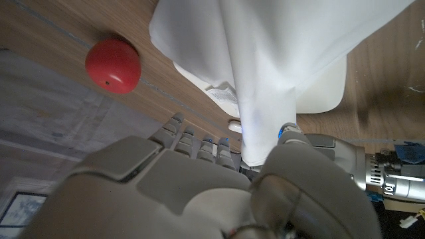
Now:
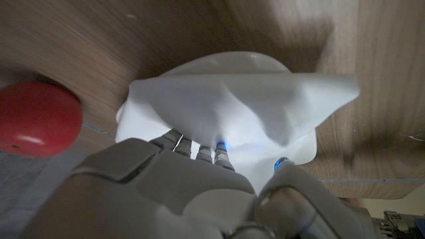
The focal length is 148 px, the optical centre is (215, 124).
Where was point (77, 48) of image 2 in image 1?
out of view
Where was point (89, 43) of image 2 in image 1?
out of view
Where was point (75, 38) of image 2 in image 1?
out of view
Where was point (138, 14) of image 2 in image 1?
out of view
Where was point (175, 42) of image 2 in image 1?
out of view
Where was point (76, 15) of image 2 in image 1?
out of view
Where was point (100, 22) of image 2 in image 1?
out of view
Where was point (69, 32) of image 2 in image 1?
out of view
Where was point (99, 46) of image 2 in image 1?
out of view
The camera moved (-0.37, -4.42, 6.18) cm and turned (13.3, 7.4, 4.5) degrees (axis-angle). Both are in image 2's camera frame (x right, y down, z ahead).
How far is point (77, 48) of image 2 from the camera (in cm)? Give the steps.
In image 1: out of view, so can't triangulate
Estimated depth ≈ 10.3 cm
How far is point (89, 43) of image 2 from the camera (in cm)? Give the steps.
In image 1: out of view, so can't triangulate
Estimated depth ≈ 9.9 cm
